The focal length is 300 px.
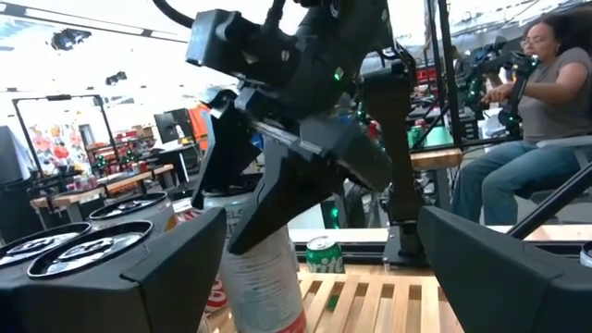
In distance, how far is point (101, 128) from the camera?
13.226 ft

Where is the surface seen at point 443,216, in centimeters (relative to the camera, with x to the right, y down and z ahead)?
(4.6, 1.5, 9.4)

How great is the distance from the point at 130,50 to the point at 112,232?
5.192 meters

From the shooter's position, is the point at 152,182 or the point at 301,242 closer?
the point at 301,242

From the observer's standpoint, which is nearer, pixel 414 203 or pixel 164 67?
pixel 414 203

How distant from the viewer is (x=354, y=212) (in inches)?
86.90

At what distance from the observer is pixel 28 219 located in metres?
3.199

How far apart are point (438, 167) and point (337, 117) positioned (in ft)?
5.481

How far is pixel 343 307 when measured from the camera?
303 millimetres

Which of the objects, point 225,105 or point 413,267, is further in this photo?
point 413,267

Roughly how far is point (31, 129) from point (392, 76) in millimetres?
4425

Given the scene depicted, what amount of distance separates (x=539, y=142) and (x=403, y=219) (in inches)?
57.22

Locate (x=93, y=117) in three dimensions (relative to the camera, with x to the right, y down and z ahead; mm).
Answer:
(-2743, -685, 3992)

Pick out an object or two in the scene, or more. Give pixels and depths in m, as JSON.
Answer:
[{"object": "person", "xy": [555, 92], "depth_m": 1.448}]

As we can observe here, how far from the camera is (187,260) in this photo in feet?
0.251

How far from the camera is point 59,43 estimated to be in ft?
12.876

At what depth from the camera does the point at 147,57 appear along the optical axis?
460.7cm

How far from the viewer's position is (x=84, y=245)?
152mm
